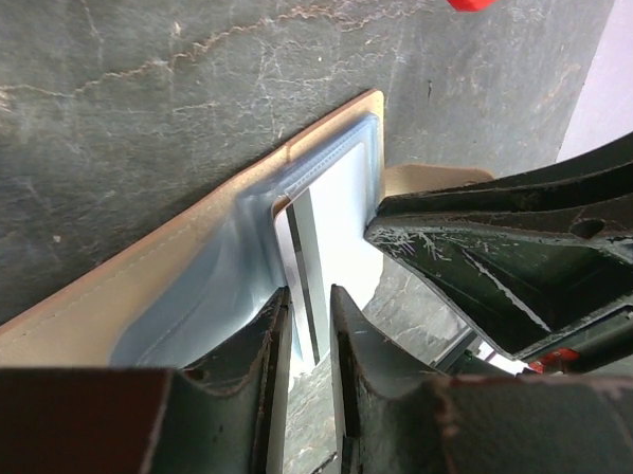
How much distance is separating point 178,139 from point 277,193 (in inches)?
1.45

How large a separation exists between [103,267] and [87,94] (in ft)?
0.130

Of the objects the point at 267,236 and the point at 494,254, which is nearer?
the point at 267,236

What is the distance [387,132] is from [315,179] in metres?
0.069

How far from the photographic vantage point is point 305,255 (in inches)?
5.83

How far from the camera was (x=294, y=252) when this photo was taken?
0.144 metres

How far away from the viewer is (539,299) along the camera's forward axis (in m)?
0.159

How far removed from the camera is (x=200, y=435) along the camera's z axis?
0.145ft

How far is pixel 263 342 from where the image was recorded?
0.308 ft

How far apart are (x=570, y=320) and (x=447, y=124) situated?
0.446ft

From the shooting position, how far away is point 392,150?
200 mm

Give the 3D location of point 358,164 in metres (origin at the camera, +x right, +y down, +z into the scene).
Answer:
(0.016, -0.028, 0.162)

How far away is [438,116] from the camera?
230 mm

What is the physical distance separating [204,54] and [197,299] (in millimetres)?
69

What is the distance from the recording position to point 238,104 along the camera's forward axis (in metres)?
0.118

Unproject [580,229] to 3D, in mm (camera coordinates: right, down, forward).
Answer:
(85, -3, 133)

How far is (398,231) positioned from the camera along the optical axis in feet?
0.558

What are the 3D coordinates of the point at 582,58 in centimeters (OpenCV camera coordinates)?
(33.5, -22.5, 52.2)

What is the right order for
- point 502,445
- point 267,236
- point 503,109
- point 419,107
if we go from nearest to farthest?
point 502,445, point 267,236, point 419,107, point 503,109

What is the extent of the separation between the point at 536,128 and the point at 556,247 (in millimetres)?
350

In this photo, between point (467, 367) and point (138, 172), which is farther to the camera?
point (467, 367)

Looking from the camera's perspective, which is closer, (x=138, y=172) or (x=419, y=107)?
(x=138, y=172)

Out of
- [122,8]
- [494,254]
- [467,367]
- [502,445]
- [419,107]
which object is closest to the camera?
[502,445]
